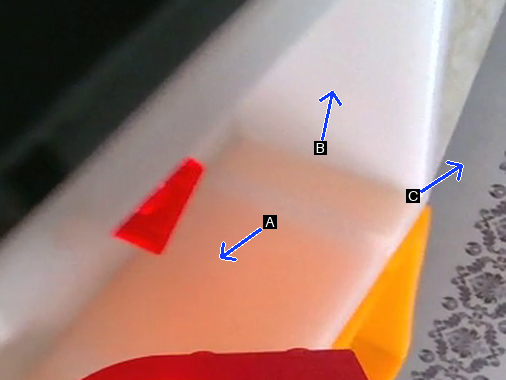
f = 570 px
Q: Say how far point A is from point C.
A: Close to 44.2 centimeters.
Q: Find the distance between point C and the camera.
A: 58.2 centimeters, roughly.
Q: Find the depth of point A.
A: Somewhere near 19.9 centimeters.
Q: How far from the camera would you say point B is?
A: Point B sits about 19.5 centimeters away.
